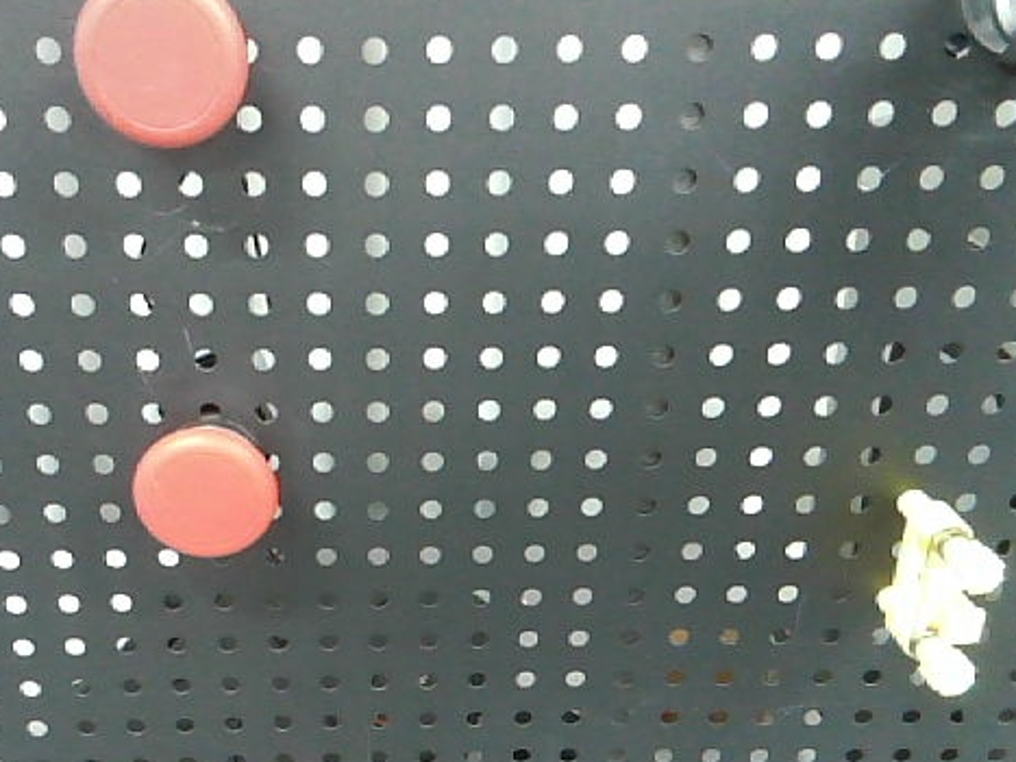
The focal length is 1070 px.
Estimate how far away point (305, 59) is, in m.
0.26
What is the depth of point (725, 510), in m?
0.32
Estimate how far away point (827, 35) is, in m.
0.26
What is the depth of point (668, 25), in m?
0.26
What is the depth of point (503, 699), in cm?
34.8
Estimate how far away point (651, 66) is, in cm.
26.5
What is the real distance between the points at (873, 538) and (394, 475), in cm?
14.7
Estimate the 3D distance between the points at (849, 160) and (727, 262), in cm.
3.8
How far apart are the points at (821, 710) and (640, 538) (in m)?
0.09
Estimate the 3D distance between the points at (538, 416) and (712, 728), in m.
0.13
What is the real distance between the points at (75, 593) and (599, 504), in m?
0.16
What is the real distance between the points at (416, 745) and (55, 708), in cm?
11.8
